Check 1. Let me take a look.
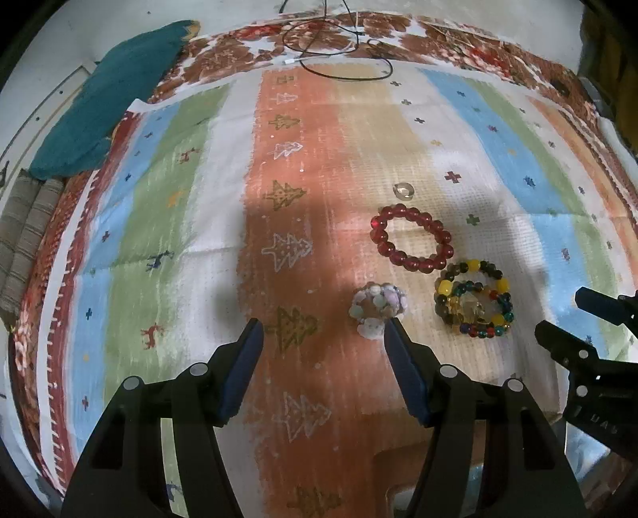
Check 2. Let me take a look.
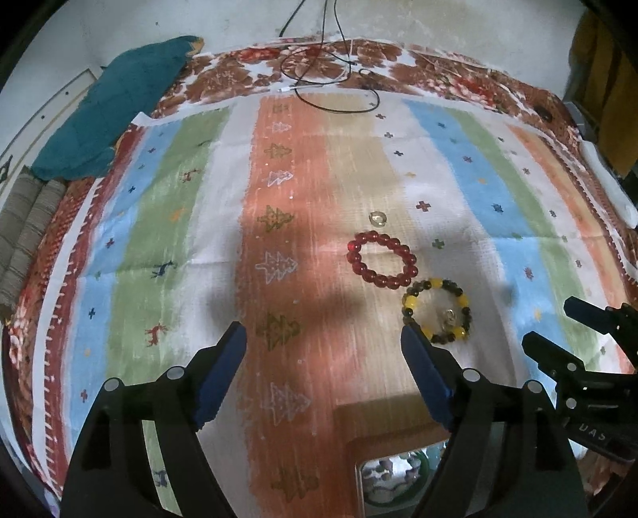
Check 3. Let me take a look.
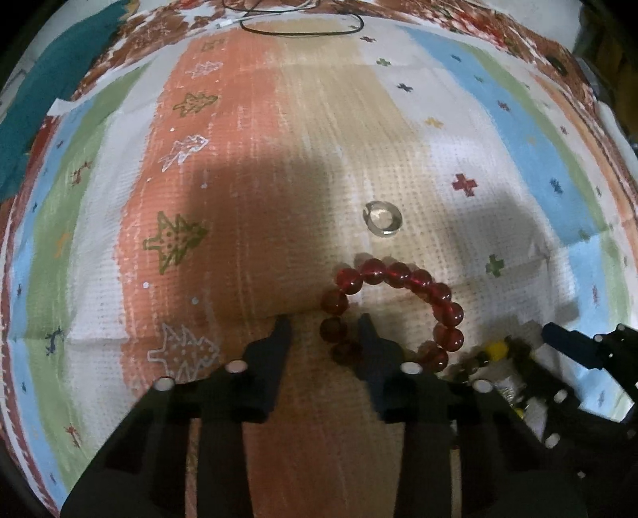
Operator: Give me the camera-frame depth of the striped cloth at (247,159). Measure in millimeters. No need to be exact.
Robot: 140 mm.
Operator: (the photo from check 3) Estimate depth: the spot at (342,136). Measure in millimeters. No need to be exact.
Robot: 149 mm.
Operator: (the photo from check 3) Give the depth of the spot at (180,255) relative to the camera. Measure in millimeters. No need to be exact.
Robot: 120 mm.
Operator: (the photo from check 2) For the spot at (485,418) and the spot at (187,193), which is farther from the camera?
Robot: The spot at (187,193).
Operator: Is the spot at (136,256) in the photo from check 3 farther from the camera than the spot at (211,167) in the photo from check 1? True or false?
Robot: False.
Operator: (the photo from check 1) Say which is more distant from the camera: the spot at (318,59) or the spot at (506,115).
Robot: The spot at (318,59).
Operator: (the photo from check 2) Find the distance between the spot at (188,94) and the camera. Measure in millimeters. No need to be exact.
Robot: 469 mm.
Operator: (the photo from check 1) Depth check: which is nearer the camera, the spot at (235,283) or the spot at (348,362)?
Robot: The spot at (348,362).
